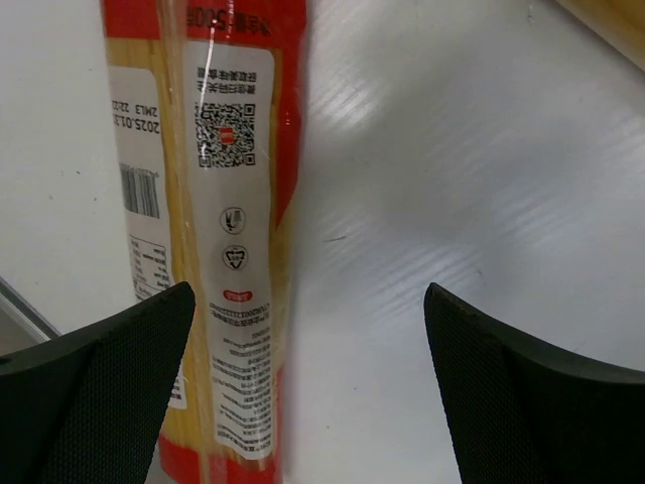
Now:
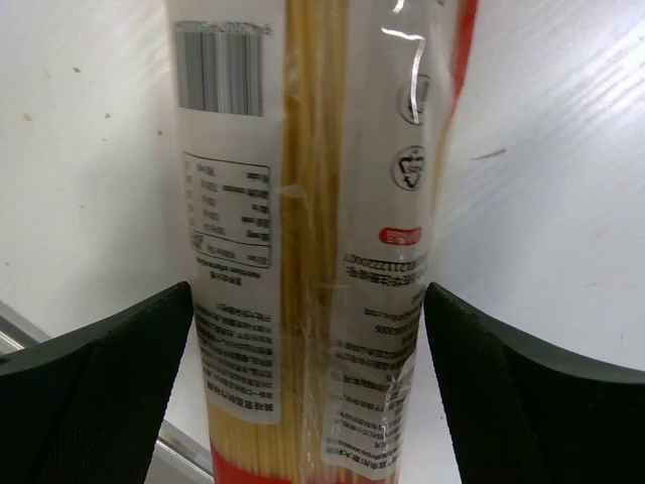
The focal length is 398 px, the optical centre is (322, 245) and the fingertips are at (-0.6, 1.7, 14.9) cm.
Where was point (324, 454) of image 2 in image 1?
[216, 435]
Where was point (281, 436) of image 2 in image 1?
[188, 418]
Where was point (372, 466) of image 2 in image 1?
[244, 448]
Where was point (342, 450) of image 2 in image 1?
[227, 434]
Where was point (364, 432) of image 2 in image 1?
[236, 421]
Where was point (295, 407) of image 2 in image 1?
[194, 398]
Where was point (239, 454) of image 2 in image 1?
[166, 428]
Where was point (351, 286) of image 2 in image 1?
[215, 322]
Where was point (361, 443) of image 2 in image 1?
[236, 430]
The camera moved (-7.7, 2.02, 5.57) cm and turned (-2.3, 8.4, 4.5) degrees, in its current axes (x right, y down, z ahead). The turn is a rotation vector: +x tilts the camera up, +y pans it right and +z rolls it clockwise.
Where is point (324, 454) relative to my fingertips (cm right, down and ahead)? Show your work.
In image 1: (216, 435)
Lens distortion: small
With the camera's turn undone = (216, 435) rotated by (2.3, -8.4, -4.5) degrees = (169, 435)
Parallax in x = 169 - 324 = -155 px
Pixels from centre = 169 - 322 = -153 px
Depth = (focal length * move right - pixels from centre * move ahead) / parallax = (398 * (-7.7) - (-153) * 5.57) / (-155) = (-3064.6 - (-852.21)) / (-155) = -2212.39 / (-155) = 14.3 cm
Right of the camera = (x - centre x) * depth / focal length = (324 - 322) * 14.3 / 398 = 0.1 cm
Down from the camera = (y - centre y) * depth / focal length = (454 - 245) * 14.3 / 398 = 7.5 cm
Offset = (right, down, depth) - fingertips = (0.1, 7.5, 14.3) - (-0.6, 1.7, 14.9) = (0.7, 5.8, -0.6) cm
Between the fingers? no
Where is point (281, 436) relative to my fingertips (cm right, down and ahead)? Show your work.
In image 1: (188, 418)
Lens distortion: small
With the camera's turn undone = (188, 418) rotated by (2.3, -8.4, -4.5) degrees = (137, 422)
Parallax in x = 137 - 281 = -144 px
Pixels from centre = 137 - 322 = -185 px
Depth = (focal length * move right - pixels from centre * move ahead) / parallax = (398 * (-7.7) - (-185) * 5.57) / (-144) = (-3064.6 - (-1030.45)) / (-144) = -2034.15 / (-144) = 14.1 cm
Right of the camera = (x - centre x) * depth / focal length = (281 - 322) * 14.1 / 398 = -1.5 cm
Down from the camera = (y - centre y) * depth / focal length = (436 - 245) * 14.1 / 398 = 6.8 cm
Offset = (right, down, depth) - fingertips = (-1.5, 6.8, 14.1) - (-0.6, 1.7, 14.9) = (-0.9, 5.1, -0.8) cm
Between the fingers? no
